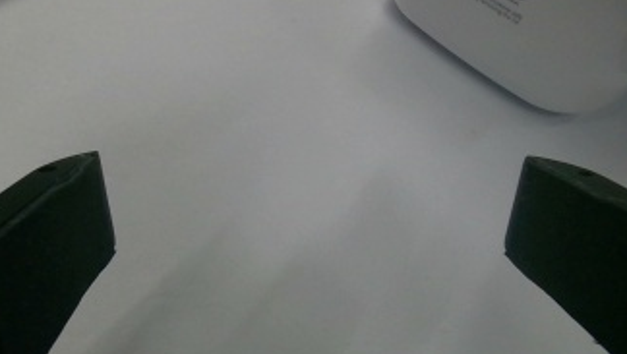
How far is the spot at (179, 130) from me, looking through this camera, in centimeters? Just the number.
=> 15
Estimate depth: the spot at (134, 283). Give it in centimeters. Just the number.
=> 12
Can you tell how far the spot at (533, 35) is from the camera, in centimeters? Just the number.
=> 15
Please tell me the depth of the spot at (386, 60) as seen from the camera. Give it in centimeters. Just the number.
=> 18
How far are the spot at (238, 302) and the spot at (179, 130) from each other, in centimeters? Just the number.
=> 7
Less than 8.1 cm from the camera: is that where the spot at (554, 95) is?
=> No.
